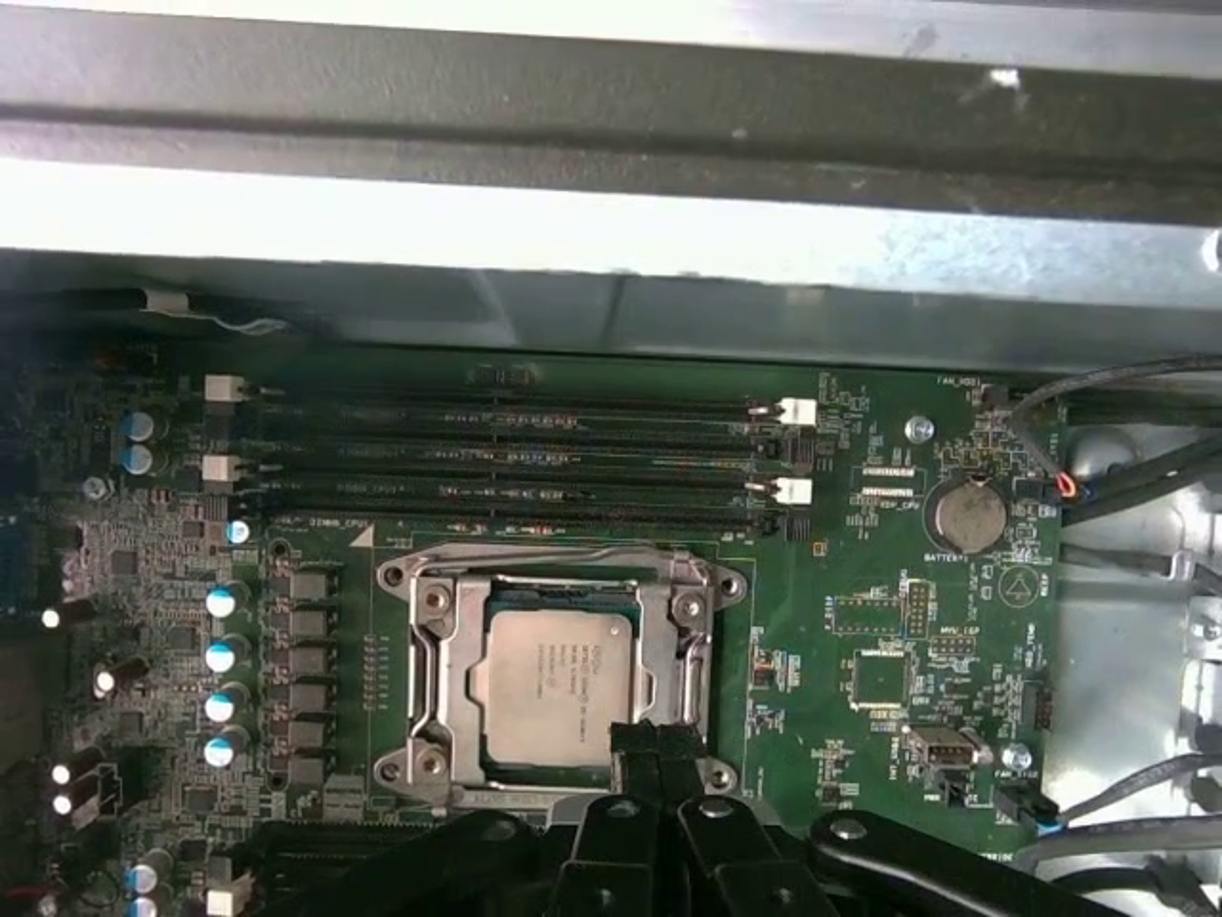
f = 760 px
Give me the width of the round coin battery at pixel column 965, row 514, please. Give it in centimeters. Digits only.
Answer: 2
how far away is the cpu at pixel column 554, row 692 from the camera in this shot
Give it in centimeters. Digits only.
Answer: 21
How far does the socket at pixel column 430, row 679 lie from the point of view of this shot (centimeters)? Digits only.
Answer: 21
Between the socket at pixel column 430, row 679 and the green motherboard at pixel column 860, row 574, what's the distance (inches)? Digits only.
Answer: 5
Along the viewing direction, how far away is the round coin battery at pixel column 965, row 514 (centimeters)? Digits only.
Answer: 21
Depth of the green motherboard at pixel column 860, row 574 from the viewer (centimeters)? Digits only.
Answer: 22
